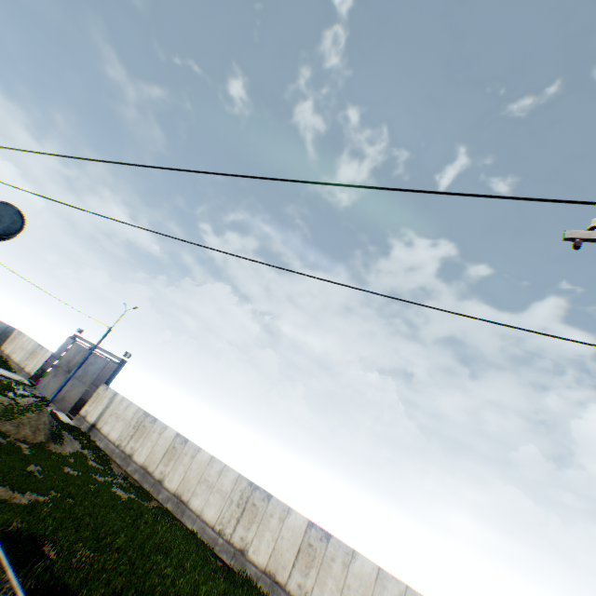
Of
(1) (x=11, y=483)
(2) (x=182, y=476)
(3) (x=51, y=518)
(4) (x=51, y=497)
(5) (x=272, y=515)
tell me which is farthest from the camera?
(2) (x=182, y=476)

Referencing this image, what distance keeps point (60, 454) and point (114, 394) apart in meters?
8.28

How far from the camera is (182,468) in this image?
19.4 m

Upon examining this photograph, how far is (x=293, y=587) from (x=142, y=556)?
7.05 metres

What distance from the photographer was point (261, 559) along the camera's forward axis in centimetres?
1497

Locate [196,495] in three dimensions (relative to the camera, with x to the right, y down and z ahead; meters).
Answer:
(-6.10, 11.94, 17.98)

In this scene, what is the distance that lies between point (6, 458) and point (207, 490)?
9884 millimetres

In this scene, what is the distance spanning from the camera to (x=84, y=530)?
36.8ft

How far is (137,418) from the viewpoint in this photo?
2314cm

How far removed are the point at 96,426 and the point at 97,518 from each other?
13843 mm

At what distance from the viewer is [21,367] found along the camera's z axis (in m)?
33.4

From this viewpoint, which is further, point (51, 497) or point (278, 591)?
point (278, 591)

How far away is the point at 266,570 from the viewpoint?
48.0 ft

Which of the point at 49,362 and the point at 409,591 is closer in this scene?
the point at 409,591

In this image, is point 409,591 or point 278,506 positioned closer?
point 409,591

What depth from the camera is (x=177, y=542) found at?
14.2 m

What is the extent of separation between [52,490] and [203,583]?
7.94 meters

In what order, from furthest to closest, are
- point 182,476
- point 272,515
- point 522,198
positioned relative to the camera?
1. point 182,476
2. point 272,515
3. point 522,198

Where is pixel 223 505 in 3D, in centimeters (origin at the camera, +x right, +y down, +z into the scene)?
(-425, 1190, 1711)

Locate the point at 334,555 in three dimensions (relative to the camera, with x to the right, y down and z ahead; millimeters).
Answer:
(1733, 12131, 14039)

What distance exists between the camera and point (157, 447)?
2095cm

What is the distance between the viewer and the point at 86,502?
1352 centimetres

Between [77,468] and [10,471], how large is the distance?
203 inches
